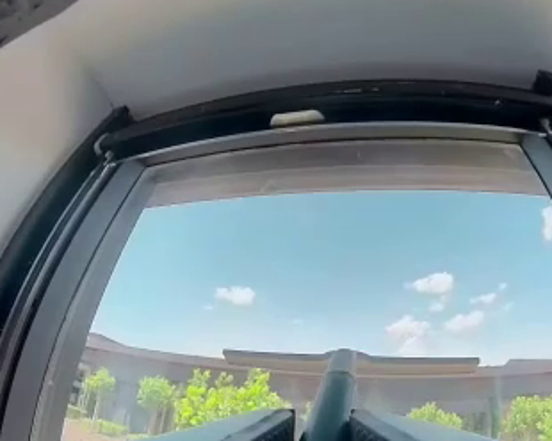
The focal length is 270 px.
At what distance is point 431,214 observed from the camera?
32.8 centimetres

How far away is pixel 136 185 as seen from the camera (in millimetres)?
576

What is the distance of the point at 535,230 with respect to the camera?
266 mm

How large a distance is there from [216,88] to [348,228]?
0.42 metres

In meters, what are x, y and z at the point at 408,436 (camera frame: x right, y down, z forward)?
(0.041, 0.069, 0.061)

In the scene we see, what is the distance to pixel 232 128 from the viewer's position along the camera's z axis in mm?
435

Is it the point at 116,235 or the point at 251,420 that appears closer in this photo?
the point at 251,420

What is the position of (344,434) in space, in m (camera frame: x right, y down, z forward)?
(0.026, 0.086, 0.084)

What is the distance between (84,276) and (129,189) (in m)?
0.21

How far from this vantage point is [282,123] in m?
0.41

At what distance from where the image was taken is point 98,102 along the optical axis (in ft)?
1.90

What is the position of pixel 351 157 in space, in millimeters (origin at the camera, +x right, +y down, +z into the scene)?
(124, -109, 446)

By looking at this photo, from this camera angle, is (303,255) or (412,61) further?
(412,61)

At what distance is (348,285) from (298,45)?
1.428ft

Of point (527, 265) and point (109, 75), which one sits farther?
point (109, 75)

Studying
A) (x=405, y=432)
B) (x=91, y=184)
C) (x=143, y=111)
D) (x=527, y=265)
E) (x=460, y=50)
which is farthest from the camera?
(x=143, y=111)

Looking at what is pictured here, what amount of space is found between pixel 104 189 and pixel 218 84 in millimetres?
304

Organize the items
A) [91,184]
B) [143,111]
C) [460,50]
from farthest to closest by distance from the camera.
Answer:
[143,111]
[91,184]
[460,50]

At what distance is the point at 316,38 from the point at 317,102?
0.543ft

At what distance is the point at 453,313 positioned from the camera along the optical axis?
0.771 ft

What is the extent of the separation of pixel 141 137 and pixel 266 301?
38.8cm

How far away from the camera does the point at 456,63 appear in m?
0.41

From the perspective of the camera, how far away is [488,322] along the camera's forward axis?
216 mm
